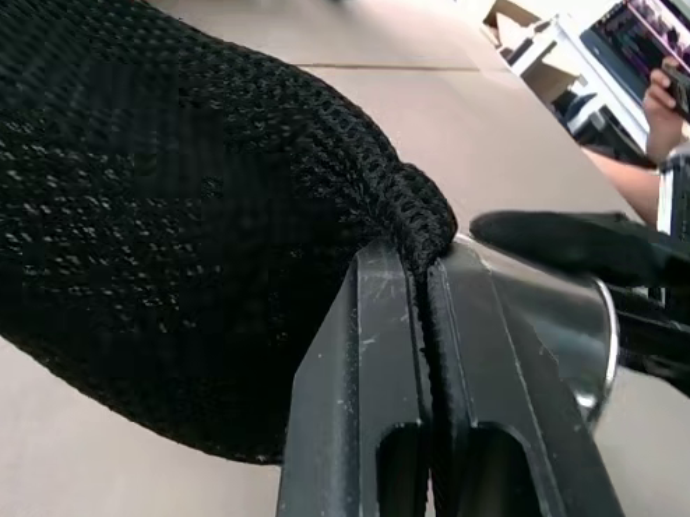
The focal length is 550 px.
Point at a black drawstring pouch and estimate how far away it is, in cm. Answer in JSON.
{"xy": [120, 207], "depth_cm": 9.5}
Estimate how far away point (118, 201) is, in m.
0.10
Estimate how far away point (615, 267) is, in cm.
14.7
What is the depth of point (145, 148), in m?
0.10
